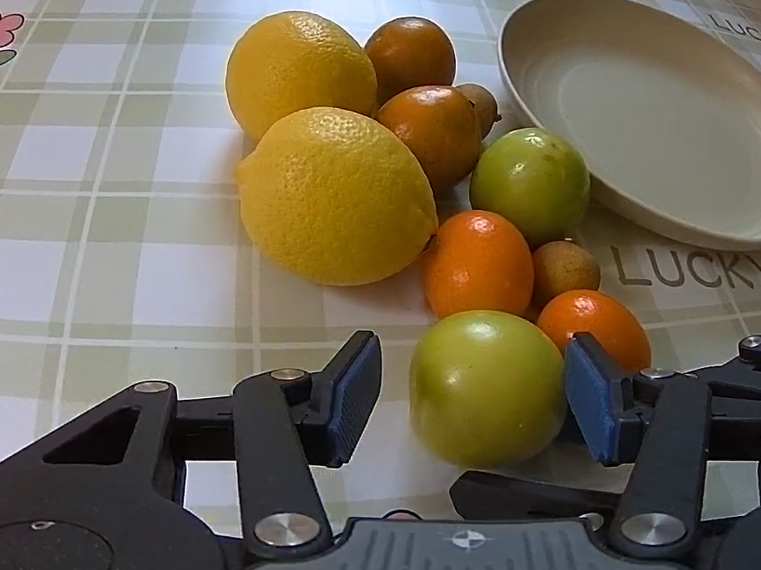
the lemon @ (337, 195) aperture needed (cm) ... 5.9
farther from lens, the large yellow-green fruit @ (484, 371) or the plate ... plate
